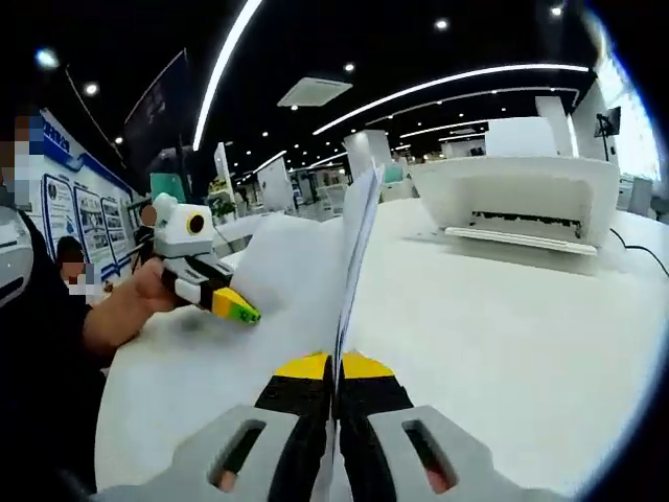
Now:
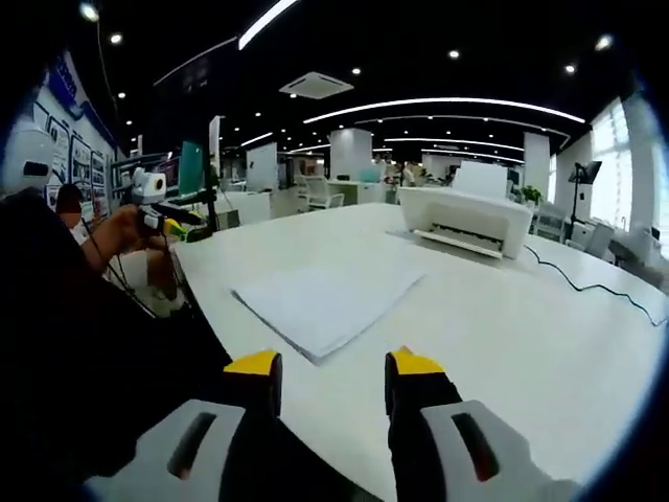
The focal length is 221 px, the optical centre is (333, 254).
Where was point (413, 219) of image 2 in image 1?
[442, 210]
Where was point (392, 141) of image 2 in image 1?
[408, 136]
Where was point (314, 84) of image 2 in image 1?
[311, 90]
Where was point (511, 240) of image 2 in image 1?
[596, 216]
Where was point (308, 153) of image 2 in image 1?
[328, 164]
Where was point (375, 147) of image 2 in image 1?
[393, 146]
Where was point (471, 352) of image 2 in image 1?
out of view
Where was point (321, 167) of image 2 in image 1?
[343, 176]
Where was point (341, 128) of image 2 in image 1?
[353, 132]
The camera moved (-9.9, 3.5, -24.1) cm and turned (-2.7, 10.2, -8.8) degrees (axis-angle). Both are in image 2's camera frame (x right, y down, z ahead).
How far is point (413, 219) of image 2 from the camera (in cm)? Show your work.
In image 1: (442, 210)
Lens distortion: too large to triangulate
Depth by eye ≈ 67.0 cm
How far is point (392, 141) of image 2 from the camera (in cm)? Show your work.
In image 1: (408, 136)
Lens distortion: too large to triangulate
Depth by eye ≈ 548.5 cm
